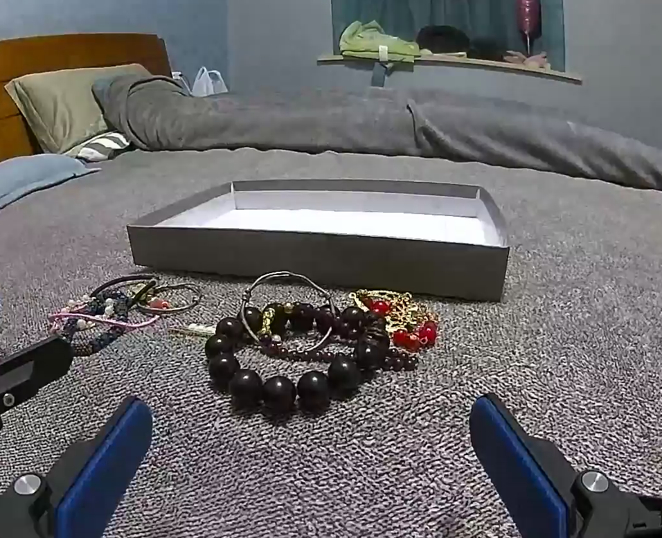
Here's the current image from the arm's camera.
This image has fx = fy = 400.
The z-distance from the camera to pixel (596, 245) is 32.6 cm.
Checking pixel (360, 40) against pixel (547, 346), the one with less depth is pixel (547, 346).
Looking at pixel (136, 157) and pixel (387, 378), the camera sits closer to pixel (387, 378).
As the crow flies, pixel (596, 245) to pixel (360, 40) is 227.2 cm.
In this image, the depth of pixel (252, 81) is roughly 245.5 cm.
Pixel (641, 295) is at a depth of 22.9 cm.
